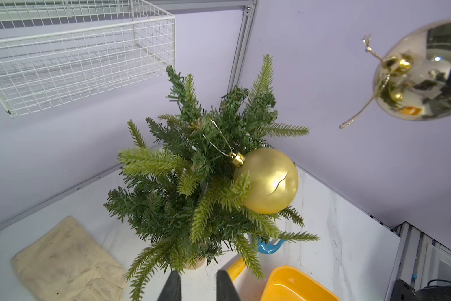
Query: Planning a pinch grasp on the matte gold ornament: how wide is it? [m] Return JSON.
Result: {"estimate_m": 0.043}
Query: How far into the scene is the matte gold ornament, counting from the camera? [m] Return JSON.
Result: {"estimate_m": 0.161}
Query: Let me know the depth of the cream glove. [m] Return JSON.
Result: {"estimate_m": 0.404}
